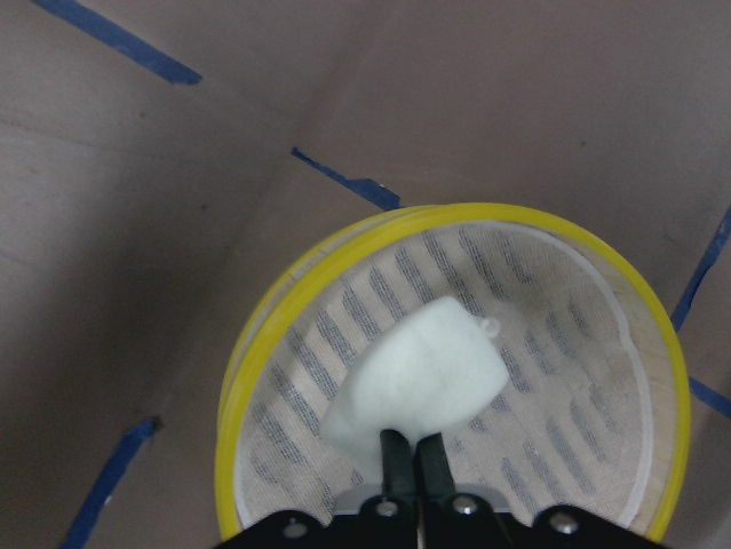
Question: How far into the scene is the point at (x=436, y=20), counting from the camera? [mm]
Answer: About 261 millimetres from the camera.

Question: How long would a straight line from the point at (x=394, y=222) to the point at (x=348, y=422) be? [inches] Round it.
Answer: 3 inches

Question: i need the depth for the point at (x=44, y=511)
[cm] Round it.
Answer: I'd estimate 24 centimetres.

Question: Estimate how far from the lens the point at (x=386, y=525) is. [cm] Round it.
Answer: Estimated at 11 centimetres.

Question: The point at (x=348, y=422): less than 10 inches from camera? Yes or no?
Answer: Yes.

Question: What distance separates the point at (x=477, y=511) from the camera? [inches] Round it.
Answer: The point at (x=477, y=511) sits about 4 inches away.

